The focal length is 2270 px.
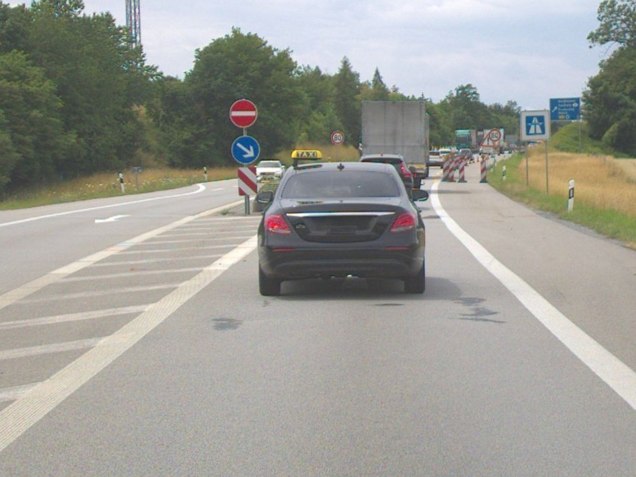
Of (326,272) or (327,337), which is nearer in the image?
(327,337)

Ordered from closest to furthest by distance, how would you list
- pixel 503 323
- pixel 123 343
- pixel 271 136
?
pixel 123 343 → pixel 503 323 → pixel 271 136

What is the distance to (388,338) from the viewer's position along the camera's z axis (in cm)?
1907

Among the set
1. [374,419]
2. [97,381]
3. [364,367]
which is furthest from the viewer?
[364,367]

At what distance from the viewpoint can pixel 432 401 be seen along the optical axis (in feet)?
46.2

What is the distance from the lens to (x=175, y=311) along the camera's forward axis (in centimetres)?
2188

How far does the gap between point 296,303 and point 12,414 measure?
9935mm

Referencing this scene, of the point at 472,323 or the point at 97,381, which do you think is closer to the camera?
the point at 97,381

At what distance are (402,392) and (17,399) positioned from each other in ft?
8.10

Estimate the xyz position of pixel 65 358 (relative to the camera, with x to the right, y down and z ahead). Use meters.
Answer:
(-1.88, 0.89, 17.03)

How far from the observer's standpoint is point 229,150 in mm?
61547

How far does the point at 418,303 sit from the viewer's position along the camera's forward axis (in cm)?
2304

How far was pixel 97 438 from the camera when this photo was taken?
39.9 feet

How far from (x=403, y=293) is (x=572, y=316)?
3.83 metres

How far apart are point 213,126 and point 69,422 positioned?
48.8 metres

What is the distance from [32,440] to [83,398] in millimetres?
2282

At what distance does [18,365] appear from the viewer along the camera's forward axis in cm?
1647

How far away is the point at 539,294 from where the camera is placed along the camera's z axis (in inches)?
958

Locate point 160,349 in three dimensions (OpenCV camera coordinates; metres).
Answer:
(-1.23, 0.86, 17.76)

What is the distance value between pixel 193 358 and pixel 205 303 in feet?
19.4

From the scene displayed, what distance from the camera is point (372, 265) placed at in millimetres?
23177

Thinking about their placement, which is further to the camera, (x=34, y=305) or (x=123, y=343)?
(x=34, y=305)

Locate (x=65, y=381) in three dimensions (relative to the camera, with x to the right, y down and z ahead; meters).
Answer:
(-1.68, 0.95, 15.18)
